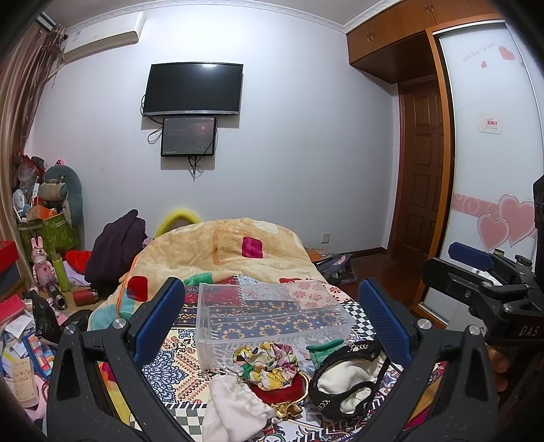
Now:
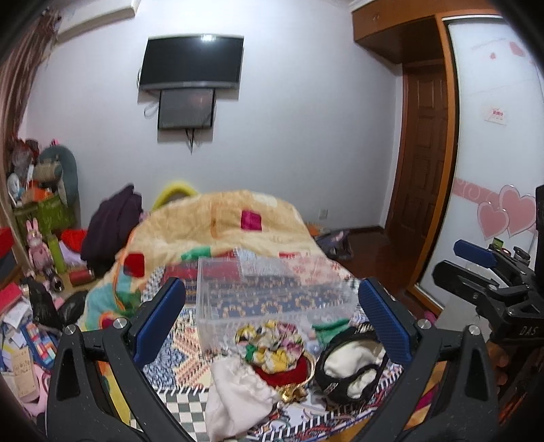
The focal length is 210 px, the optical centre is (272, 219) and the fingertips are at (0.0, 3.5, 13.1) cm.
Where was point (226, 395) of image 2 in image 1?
[222, 410]
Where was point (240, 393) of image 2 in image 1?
[236, 408]
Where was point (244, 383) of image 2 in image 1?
[240, 399]
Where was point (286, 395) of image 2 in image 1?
[281, 412]
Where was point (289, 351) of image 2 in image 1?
[284, 370]
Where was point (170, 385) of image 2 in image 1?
[170, 400]
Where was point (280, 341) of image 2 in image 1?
[276, 361]
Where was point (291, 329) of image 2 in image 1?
[286, 350]
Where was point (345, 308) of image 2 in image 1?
[342, 329]
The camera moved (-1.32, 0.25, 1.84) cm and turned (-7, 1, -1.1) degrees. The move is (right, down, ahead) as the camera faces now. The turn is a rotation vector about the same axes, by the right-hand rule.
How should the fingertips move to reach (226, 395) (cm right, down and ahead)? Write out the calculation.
In image 1: (222, 410)
Lens distortion: too large to triangulate
Depth by eye ≈ 16.5 cm
Right of the camera ≈ -5.1 cm
Down from the camera ≈ 19.4 cm
From the fingertips = (right, down, depth) - fingertips = (-5.1, 19.4, 16.5) - (0.0, 3.5, 13.1) = (-5.1, 15.9, 3.4) cm
Between the fingers? no
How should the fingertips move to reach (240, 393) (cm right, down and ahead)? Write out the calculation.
In image 1: (236, 408)
Lens distortion: too large to triangulate
Depth by eye ≈ 16.9 cm
Right of the camera ≈ -3.6 cm
Down from the camera ≈ 19.2 cm
From the fingertips = (right, down, depth) - fingertips = (-3.6, 19.2, 16.9) - (0.0, 3.5, 13.1) = (-3.6, 15.7, 3.8) cm
Between the fingers? no
